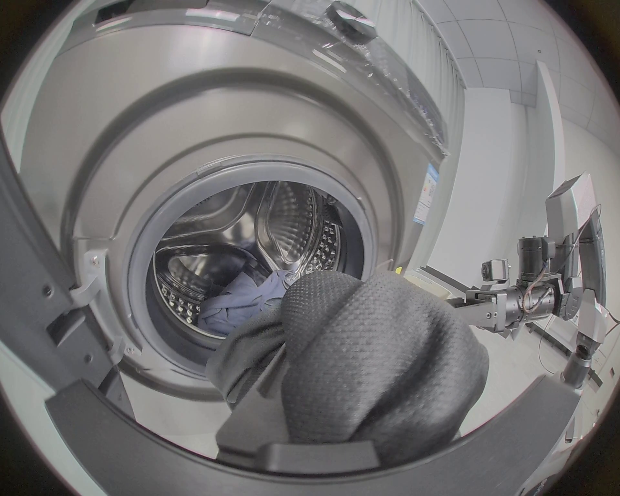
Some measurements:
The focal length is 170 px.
Would you say the spot at (284, 216) sits under 92 centimeters away from the camera? Answer yes or no. Answer: Yes
Would you say the spot at (202, 186) sits under 30 centimeters away from the camera? Answer yes or no. Answer: Yes
Would you say the spot at (333, 139) sits under 30 centimeters away from the camera? Answer yes or no. Answer: Yes
Would you say the spot at (456, 192) sits under 100 centimeters away from the camera? Answer yes or no. Answer: No
Would you say the spot at (265, 230) sits under 72 centimeters away from the camera? Answer yes or no. Answer: Yes
Would you say the spot at (225, 259) sits under 70 centimeters away from the camera? Answer yes or no. Answer: Yes
